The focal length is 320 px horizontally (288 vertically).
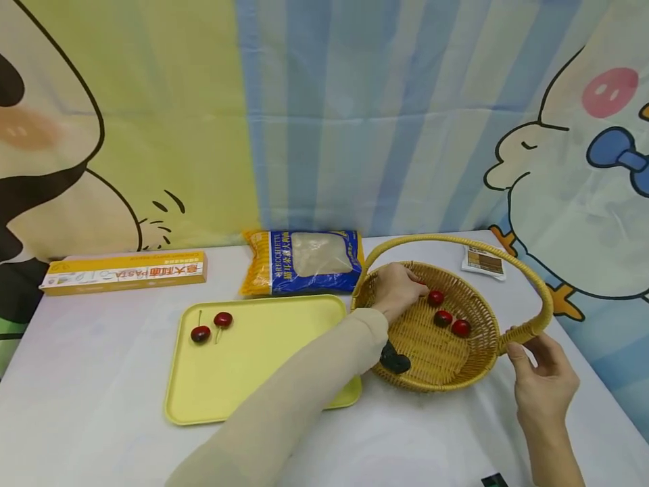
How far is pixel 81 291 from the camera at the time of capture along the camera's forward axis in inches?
22.85

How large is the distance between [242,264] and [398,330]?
1.151ft

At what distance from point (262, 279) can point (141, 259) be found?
9.63 inches

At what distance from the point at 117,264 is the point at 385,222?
0.571 meters

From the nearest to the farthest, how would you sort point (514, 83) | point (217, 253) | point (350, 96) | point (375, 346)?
point (375, 346), point (350, 96), point (514, 83), point (217, 253)

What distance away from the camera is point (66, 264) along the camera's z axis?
60.2 centimetres

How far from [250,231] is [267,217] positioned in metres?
0.062

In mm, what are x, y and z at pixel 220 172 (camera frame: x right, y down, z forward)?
(-190, -144, 578)

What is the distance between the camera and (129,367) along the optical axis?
50.5 cm

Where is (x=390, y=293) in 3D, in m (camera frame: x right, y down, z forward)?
(0.100, 0.084, 0.481)

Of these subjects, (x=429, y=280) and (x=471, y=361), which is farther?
(x=429, y=280)

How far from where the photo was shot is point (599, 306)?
2.037 feet

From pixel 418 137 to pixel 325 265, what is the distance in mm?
321

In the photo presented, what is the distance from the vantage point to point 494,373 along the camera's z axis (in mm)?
575

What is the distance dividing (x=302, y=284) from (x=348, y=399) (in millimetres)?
233

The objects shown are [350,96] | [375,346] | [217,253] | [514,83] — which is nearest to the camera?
[375,346]

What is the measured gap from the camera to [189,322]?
56.7cm

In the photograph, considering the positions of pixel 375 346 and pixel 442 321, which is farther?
pixel 442 321

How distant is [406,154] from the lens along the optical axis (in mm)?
606

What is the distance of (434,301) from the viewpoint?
627 mm

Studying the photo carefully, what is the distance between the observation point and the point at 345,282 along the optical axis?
63.0cm

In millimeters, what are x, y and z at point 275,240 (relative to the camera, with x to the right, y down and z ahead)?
(-102, -6, 663)

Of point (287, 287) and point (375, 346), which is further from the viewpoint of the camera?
point (287, 287)
